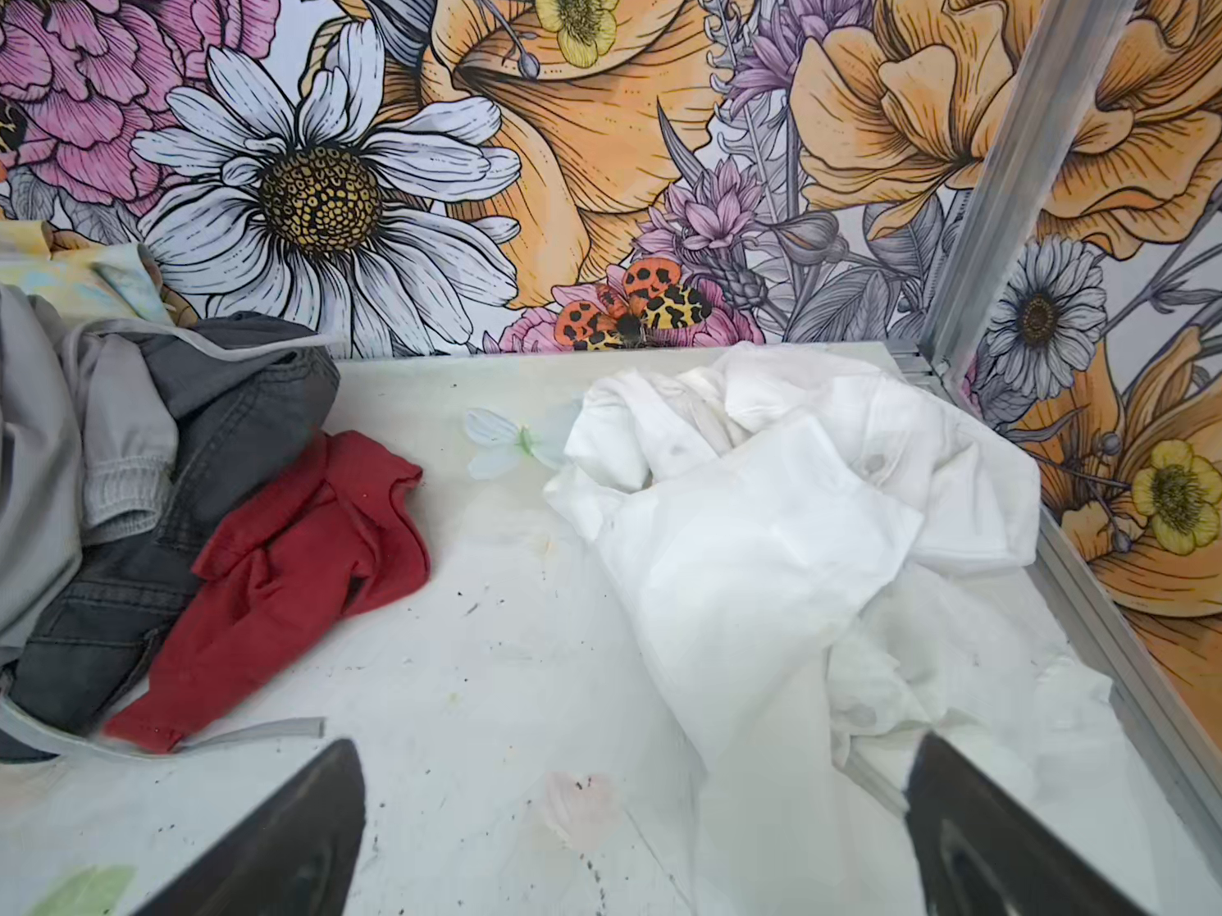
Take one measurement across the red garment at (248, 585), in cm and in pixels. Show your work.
Physical size ≈ 8.5 cm
Opposite edges: (210, 540), (306, 651)
Apparent size = √((306 − 210)² + (651 − 540)²) = 147 px
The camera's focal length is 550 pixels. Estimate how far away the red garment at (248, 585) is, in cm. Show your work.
Depth = focal length × physical size ÷ apparent size = 550 × 8.5 ÷ 147 = 31.8 cm
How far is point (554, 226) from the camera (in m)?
0.481
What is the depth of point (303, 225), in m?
0.472
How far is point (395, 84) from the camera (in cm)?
40.9
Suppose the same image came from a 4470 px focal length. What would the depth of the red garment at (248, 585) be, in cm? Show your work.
Depth = focal length × physical size ÷ apparent size = 4470 × 8.5 ÷ 147 = 258.5 cm
